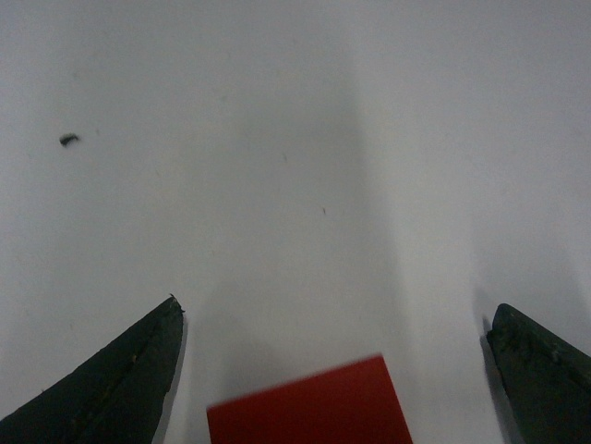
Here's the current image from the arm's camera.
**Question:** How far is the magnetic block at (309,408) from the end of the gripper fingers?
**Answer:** ~3.0 cm

